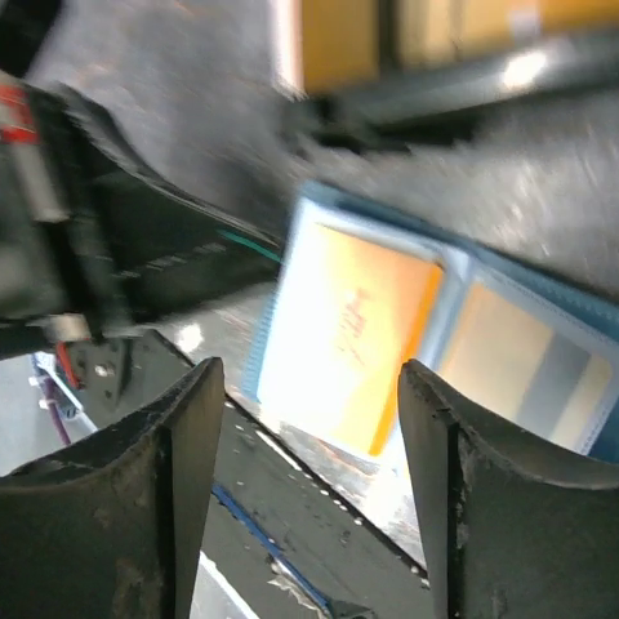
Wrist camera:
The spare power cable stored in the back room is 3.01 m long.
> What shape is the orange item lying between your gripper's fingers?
It is rectangular.
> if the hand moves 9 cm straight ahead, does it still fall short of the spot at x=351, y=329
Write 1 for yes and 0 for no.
0
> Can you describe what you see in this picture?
Two dark gripper fingers point toward an orange rectangular item and a tan one in a blue-edged holder on a grey surface, with black robotic-looking hardware at the left and blurry yellow-brown items at the top.
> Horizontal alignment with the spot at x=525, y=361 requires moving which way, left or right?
Right.
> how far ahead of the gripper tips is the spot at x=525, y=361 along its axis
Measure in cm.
1.6 cm.
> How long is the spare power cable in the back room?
3.01 m
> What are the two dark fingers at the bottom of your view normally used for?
Gripping and picking up objects
